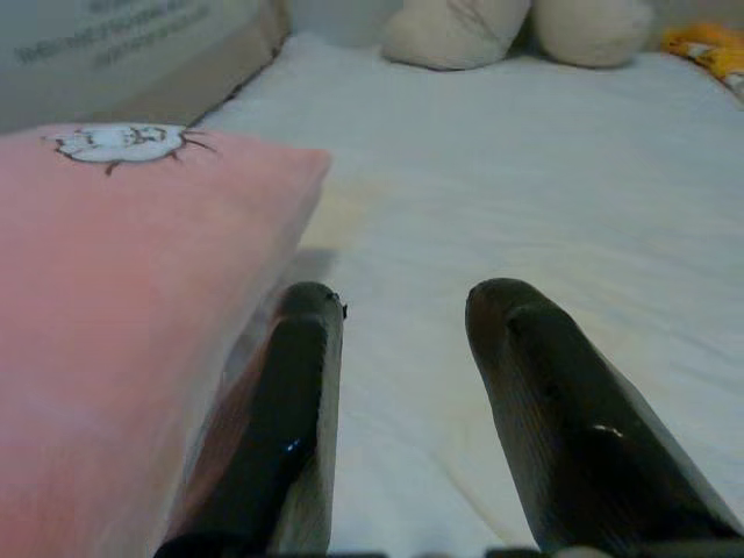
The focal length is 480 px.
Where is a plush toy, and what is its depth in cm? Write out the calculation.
Location: (433, 34)
Endpoints: (384, 34), (648, 34)
Span in the image = 648 − 384 = 264 px
Real span ≈ 46.6 cm
Depth = focal length × real span ÷ span in the image = 480 × 46.6 ÷ 264 = 84.7 cm
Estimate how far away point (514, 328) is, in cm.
7.8
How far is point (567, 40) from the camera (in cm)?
82.6
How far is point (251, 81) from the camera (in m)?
0.80
